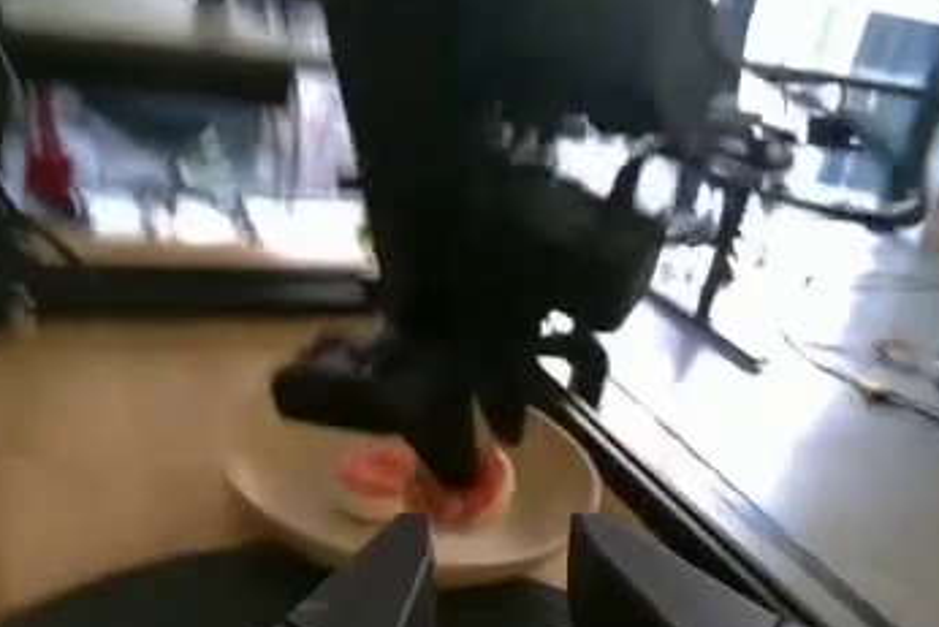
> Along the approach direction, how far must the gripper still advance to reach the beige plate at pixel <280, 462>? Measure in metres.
0.313
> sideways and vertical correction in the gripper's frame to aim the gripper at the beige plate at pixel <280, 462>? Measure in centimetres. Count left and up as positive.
[8.8, -13.4]
